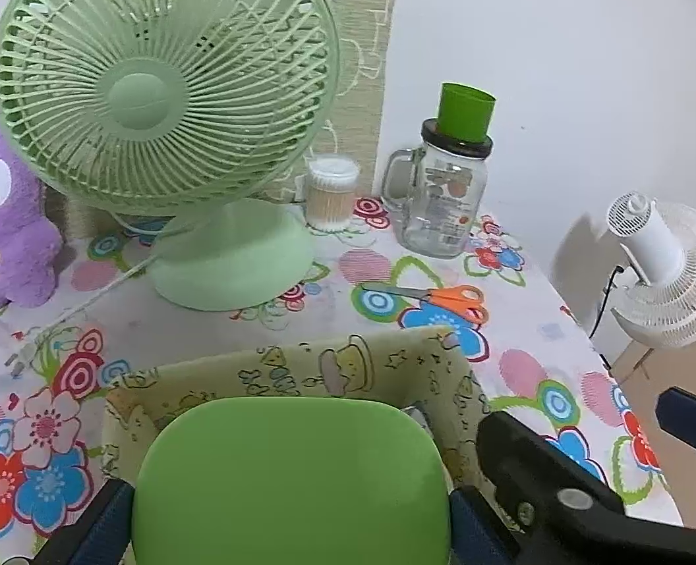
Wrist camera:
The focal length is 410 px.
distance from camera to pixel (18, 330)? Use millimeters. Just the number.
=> 319
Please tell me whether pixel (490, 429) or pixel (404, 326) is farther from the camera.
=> pixel (404, 326)
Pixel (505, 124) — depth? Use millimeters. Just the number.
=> 543
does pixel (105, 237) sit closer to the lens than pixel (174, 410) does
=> No.
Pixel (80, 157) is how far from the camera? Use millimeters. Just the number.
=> 207
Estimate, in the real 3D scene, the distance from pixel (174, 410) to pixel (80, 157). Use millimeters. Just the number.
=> 171
